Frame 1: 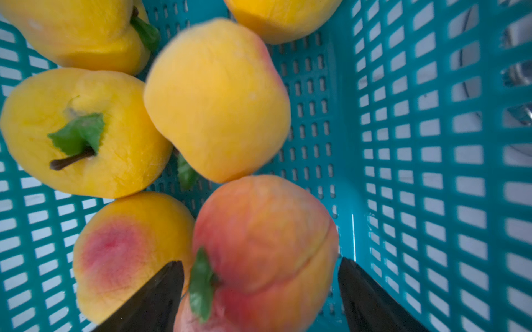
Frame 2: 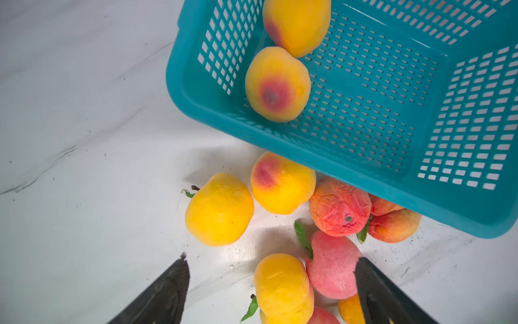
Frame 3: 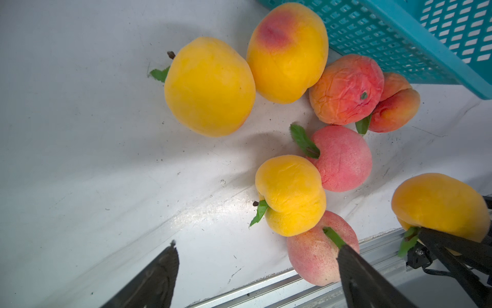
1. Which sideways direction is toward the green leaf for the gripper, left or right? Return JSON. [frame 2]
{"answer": "right"}
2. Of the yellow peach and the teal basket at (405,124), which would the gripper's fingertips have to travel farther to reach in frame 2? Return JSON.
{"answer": "teal basket"}
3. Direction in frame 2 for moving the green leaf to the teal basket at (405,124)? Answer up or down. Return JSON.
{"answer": "up"}
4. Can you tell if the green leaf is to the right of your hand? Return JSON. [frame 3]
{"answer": true}
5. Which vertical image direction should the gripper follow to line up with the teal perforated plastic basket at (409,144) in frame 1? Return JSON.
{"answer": "up"}
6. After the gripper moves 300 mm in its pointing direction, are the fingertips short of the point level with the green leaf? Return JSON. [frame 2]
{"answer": false}
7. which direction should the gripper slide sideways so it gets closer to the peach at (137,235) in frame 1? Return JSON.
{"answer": "left"}
